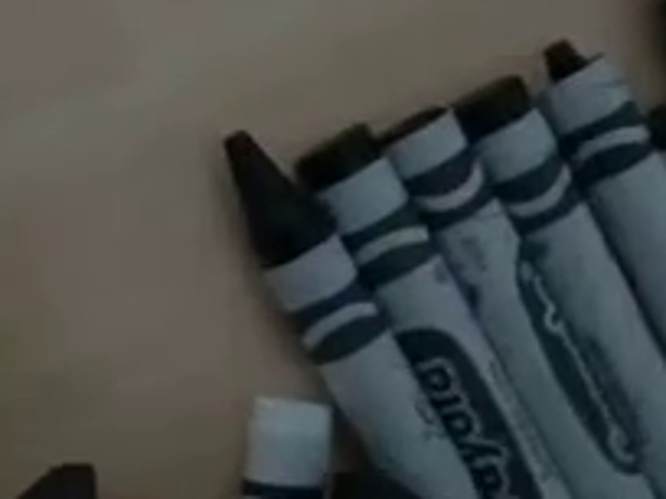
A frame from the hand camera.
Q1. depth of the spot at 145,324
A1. 10.7 centimeters

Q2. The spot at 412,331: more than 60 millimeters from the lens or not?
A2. yes

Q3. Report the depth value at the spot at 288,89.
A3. 11.4 centimeters

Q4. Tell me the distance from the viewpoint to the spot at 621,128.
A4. 12.2 centimeters

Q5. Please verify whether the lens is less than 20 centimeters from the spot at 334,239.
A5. yes

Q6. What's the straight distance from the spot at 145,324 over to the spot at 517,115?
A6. 4.5 centimeters

